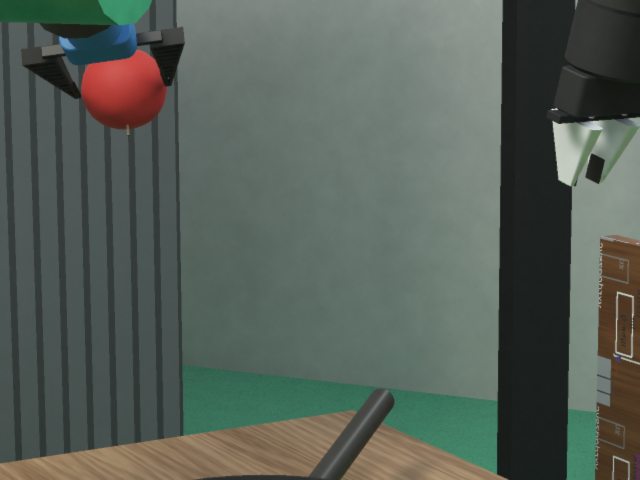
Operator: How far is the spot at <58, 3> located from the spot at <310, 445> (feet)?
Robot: roughly 1.6 feet
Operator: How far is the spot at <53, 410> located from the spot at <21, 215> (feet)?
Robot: roughly 0.9 feet
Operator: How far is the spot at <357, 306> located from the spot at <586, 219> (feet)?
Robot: roughly 2.0 feet
